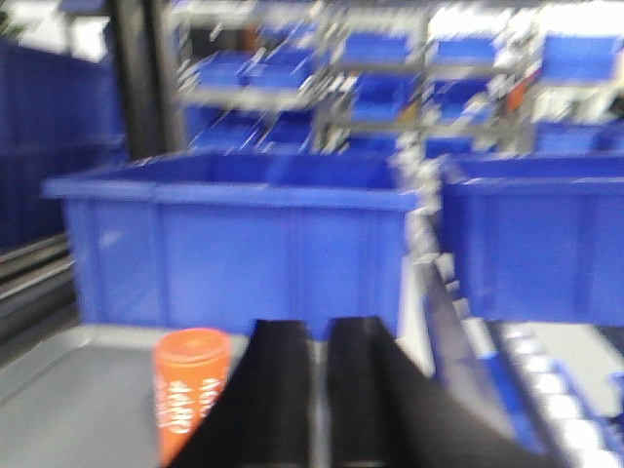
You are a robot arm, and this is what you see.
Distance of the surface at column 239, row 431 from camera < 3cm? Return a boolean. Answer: false
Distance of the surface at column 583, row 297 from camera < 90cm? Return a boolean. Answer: true
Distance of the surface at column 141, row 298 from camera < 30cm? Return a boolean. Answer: false
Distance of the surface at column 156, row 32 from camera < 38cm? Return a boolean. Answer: false
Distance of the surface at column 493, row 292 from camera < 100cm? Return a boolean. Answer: true
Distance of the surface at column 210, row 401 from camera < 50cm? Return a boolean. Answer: true
